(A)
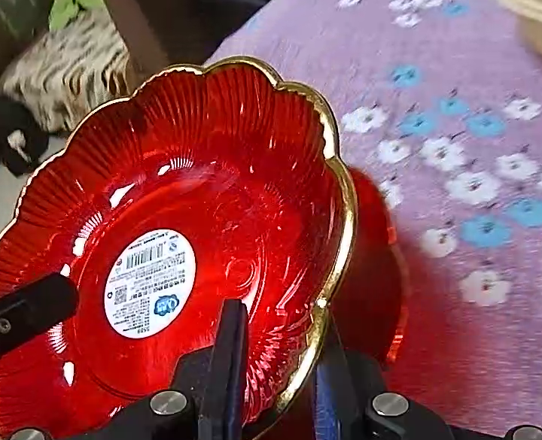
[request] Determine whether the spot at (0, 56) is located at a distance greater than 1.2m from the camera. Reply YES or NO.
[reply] YES.
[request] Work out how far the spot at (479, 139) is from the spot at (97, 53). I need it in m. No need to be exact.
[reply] 1.78m.
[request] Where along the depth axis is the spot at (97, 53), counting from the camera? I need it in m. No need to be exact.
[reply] 1.68m.
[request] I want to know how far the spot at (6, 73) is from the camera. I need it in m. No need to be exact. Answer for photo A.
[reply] 2.22m.
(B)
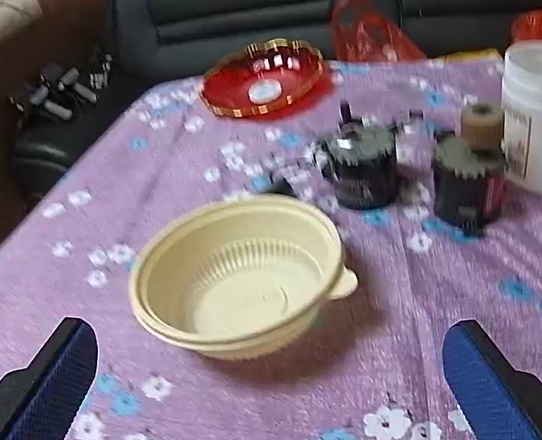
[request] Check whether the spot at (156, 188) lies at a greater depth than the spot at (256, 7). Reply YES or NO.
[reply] NO.
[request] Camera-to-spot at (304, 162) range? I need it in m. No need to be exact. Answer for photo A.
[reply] 0.14m.
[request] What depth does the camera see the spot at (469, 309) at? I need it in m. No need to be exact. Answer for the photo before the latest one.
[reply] 0.18m.
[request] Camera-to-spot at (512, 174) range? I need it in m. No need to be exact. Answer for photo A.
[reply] 0.21m.
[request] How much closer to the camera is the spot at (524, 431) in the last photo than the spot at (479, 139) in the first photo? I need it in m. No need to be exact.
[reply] 0.16m.
